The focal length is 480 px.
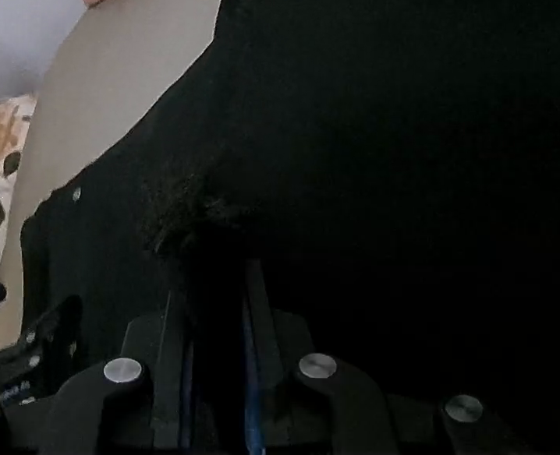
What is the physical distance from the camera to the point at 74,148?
0.512m

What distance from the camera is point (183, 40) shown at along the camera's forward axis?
34.7cm

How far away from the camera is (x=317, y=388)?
0.080 meters

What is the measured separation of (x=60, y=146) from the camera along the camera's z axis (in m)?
0.563

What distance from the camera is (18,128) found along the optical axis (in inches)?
31.62

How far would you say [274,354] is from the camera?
9.0cm

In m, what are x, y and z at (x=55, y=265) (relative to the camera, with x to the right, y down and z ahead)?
(-0.170, 0.034, 0.342)

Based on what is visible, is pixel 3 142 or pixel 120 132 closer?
pixel 120 132

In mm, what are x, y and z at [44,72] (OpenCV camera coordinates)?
(-574, -369, 1027)

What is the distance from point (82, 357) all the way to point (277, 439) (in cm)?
25.2

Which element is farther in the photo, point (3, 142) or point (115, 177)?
point (3, 142)

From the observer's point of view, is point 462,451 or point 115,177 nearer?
point 462,451

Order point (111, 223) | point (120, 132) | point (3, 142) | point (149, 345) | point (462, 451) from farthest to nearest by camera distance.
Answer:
point (3, 142)
point (120, 132)
point (111, 223)
point (149, 345)
point (462, 451)

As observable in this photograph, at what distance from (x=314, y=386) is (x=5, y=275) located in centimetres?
73.7

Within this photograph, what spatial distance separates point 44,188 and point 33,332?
0.354 meters

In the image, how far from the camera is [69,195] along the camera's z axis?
0.343 metres

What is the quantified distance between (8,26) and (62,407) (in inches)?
42.37

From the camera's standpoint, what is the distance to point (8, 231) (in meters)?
0.728

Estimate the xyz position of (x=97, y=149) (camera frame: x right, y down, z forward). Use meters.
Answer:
(-0.176, -0.073, 0.439)

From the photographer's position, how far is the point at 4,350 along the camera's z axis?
26.6 cm

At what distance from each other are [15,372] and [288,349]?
9.28 inches

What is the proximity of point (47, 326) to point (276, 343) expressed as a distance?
0.808ft

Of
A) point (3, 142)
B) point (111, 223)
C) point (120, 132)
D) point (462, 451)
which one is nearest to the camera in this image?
point (462, 451)
